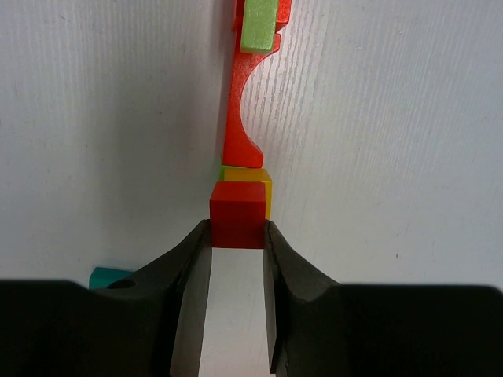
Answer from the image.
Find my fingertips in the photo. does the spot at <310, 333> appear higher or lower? Lower.
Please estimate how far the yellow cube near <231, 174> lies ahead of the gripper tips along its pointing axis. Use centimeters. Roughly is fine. 4 cm.
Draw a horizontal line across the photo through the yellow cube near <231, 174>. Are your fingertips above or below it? Below.
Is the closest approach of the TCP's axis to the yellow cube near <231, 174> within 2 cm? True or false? True.
